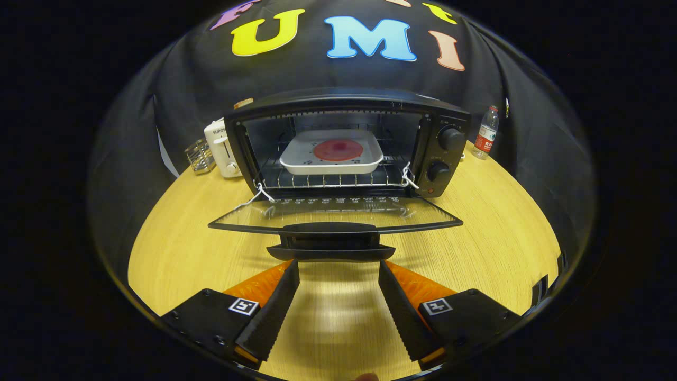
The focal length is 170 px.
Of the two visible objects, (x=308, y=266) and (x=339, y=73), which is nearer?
(x=308, y=266)

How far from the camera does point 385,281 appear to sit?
0.389 ft

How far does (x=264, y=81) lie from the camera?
1.537ft

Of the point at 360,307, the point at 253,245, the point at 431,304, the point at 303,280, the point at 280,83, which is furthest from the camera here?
the point at 280,83

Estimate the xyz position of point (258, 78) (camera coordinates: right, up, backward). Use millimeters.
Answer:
(-338, 525, -453)

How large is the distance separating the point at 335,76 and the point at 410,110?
0.529 m

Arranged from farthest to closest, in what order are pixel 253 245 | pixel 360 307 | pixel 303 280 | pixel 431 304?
pixel 253 245
pixel 303 280
pixel 360 307
pixel 431 304

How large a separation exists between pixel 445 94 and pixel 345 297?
903 millimetres

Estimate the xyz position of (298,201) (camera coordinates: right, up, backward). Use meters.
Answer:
(-0.072, -0.014, -0.264)

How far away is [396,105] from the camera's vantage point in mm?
169

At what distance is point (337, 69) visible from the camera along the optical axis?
47.9 centimetres

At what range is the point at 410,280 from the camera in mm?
100

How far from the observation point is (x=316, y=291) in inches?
6.42

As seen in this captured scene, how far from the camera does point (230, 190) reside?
0.301 metres

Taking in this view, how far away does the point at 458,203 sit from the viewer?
0.890ft

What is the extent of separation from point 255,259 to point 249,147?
174mm

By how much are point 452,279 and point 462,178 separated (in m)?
0.283

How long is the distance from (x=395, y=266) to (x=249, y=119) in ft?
0.786

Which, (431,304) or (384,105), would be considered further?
(384,105)

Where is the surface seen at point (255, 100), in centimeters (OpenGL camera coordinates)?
(-35.7, 43.4, -51.8)

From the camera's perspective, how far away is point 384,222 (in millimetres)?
243

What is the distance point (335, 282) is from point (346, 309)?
41mm

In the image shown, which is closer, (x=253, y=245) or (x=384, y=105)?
(x=384, y=105)
